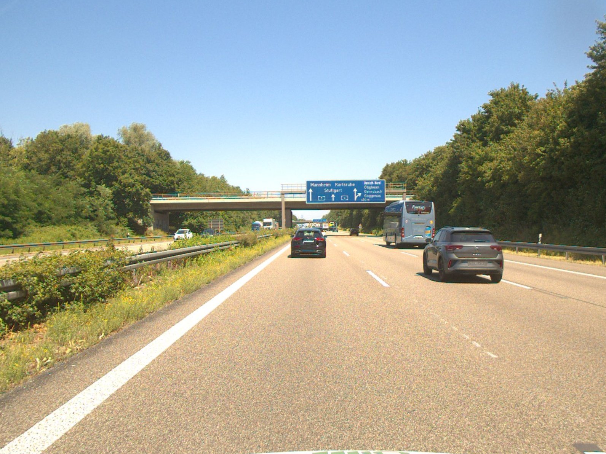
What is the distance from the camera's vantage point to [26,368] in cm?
658

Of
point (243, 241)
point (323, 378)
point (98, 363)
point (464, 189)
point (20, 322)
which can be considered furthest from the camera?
point (464, 189)

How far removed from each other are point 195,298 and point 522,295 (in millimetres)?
7512

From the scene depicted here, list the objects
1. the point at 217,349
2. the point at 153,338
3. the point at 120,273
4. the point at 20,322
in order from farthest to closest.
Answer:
the point at 120,273
the point at 20,322
the point at 153,338
the point at 217,349

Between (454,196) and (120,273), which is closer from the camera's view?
(120,273)

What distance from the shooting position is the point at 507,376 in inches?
252

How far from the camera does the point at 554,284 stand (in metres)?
17.0

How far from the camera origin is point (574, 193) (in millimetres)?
41403

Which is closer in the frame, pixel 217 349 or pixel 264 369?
pixel 264 369

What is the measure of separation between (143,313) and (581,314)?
7.78 m

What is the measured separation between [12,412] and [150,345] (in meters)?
2.86

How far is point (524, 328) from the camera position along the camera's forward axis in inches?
373

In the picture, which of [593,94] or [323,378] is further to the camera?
[593,94]

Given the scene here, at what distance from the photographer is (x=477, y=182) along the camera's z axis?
2479 inches

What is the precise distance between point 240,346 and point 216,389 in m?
2.08

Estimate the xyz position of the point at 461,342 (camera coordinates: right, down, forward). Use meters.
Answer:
(2.13, 1.48, 8.17)

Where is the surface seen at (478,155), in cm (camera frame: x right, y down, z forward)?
(1790, -697, 6208)

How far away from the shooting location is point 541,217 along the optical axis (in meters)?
46.6

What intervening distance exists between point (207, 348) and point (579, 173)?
3678 centimetres

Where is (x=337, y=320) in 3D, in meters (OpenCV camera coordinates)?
(0.58, 1.49, 10.26)

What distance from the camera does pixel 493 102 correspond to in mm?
67141

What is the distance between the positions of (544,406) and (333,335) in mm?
3884

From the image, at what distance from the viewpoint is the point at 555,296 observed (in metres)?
14.0
